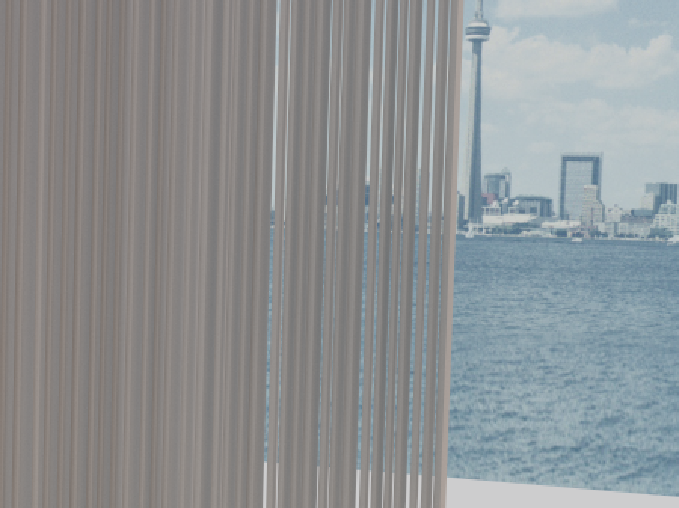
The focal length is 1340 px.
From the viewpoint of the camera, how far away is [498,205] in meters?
32.4

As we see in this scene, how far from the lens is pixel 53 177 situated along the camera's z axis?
8.97ft

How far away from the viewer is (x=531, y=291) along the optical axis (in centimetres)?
3219

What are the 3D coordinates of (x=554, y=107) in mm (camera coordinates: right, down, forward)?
(5113, -3473, 32003)

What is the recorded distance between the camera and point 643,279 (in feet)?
103

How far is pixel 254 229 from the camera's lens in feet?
9.30

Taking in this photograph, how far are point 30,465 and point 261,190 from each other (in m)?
0.75

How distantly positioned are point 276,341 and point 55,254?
1.63 feet

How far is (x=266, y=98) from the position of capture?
284cm

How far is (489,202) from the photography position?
107 ft

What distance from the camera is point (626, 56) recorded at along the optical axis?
3149cm

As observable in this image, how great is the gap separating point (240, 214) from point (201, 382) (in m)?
0.37

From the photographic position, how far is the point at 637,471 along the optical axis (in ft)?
103

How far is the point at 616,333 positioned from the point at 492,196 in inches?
174

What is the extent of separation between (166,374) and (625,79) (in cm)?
2988

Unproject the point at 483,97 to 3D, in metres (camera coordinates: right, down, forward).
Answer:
(3.48, -3.78, 32.50)

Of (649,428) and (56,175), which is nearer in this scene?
(56,175)

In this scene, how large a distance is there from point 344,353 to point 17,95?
88cm

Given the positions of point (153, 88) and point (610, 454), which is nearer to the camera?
point (153, 88)

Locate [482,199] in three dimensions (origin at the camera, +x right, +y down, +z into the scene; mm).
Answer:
(3454, -1310, 32510)

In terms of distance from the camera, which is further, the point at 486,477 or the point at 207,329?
the point at 486,477
